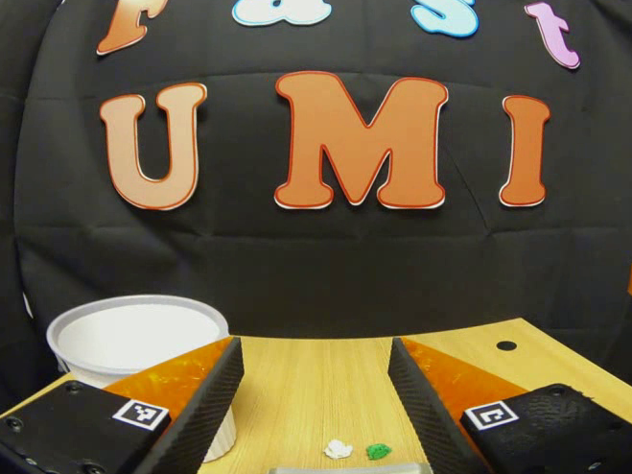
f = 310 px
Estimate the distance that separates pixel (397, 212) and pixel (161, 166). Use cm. Somewhere around 43.0 cm.
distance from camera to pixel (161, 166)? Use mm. 484 mm from the camera.
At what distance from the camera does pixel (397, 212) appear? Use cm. Pixel (397, 212) sits about 50.6 cm away.
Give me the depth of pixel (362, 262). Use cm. It's roughly 53.2 cm from the lens.
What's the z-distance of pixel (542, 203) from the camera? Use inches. It's 19.7 in away.
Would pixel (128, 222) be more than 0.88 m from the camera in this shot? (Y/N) N
